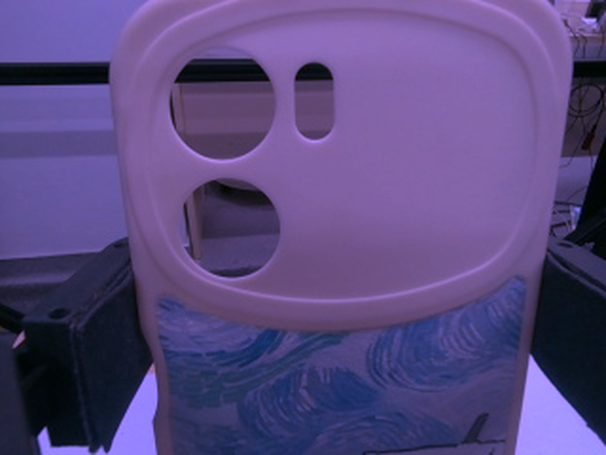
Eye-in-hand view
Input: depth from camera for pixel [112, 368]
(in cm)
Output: Its depth is about 7 centimeters.
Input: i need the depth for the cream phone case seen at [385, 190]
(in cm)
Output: It's about 7 centimeters away.
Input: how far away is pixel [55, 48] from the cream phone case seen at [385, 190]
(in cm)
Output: Roughly 124 centimeters in a straight line.
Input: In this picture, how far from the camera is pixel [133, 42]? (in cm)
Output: Estimated at 6 centimeters.
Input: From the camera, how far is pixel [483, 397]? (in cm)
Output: Around 8 centimeters.
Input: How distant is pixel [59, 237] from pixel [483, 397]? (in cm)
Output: It's about 145 centimeters.
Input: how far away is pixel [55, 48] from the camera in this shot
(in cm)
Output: It's about 103 centimeters away.
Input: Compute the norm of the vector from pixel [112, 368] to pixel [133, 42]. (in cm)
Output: Around 6 centimeters, point to point.
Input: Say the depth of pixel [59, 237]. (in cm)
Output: Approximately 128 centimeters.
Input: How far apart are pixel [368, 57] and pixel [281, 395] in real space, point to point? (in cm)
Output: Somewhere around 6 centimeters.
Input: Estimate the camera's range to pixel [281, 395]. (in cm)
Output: Around 8 centimeters.
